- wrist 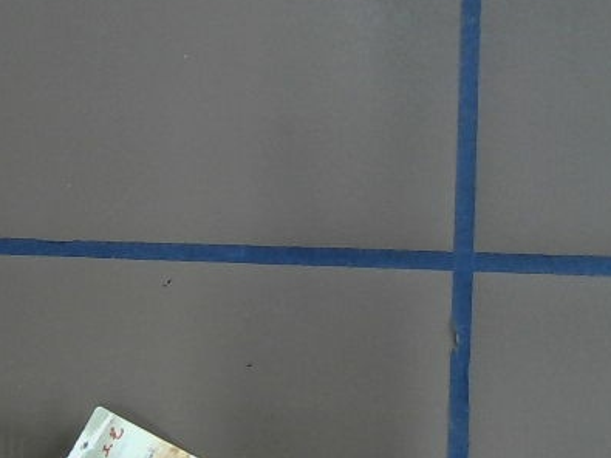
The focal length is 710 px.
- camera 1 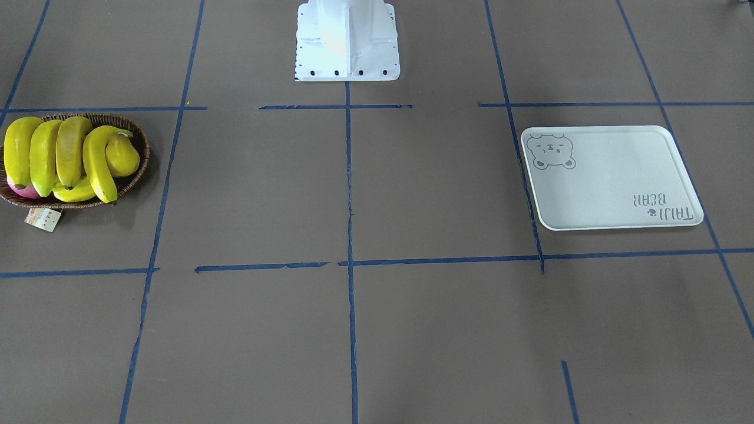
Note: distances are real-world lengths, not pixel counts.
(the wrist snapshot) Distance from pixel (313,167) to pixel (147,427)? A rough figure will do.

They're about 17 cm apart.

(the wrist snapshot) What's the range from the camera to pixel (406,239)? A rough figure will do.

About 38 cm from the camera.

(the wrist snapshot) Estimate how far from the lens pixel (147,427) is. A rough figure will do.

Somewhere near 38 cm.

